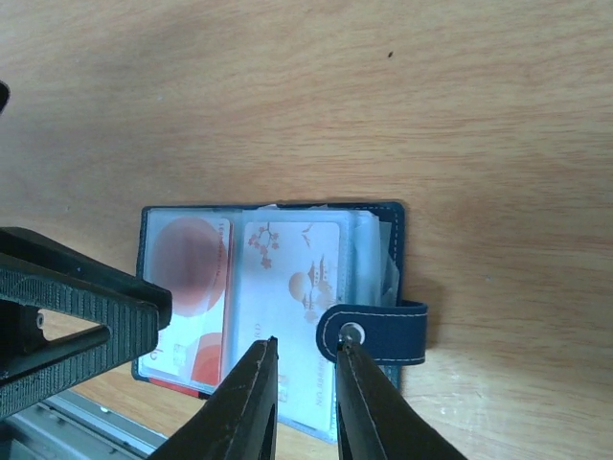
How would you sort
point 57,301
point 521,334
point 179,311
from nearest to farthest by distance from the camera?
point 57,301, point 521,334, point 179,311

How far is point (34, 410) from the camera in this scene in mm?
297

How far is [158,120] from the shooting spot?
0.765ft

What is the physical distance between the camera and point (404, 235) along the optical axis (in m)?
0.159

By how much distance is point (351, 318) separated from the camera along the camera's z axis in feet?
0.476

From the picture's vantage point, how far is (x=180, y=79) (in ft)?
0.744

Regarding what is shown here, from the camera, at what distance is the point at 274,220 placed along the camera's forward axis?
0.178 meters

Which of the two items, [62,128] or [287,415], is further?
[62,128]

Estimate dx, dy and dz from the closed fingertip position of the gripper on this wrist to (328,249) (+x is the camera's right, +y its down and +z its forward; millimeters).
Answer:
(10, -24, 68)

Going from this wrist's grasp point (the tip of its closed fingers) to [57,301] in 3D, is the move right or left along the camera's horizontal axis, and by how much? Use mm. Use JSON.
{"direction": "left", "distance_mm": 78}

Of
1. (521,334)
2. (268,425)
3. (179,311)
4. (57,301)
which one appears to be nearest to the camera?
(268,425)

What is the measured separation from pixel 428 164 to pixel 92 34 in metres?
0.262

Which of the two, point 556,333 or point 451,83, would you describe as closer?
point 556,333

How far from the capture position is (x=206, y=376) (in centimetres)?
19.2

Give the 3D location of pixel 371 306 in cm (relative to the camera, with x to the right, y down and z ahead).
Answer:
(2.7, 3.1, 15.0)

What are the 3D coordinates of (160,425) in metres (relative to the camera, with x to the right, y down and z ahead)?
(-0.084, 0.116, 0.218)

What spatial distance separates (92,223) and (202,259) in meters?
0.112

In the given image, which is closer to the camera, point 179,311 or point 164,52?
point 179,311

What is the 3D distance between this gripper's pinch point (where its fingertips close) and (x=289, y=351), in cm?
7.6

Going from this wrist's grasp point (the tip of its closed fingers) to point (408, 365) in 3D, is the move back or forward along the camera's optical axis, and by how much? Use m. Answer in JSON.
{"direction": "forward", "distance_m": 0.049}

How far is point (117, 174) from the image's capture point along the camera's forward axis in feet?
0.816

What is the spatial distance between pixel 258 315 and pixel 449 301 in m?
0.085

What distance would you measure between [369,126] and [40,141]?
10.59 inches

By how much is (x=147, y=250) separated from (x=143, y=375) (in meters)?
0.071

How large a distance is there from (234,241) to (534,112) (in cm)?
14.0

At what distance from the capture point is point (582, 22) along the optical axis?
13.4 centimetres

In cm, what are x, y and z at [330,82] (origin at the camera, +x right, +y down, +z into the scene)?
(1.3, -6.9, 18.0)
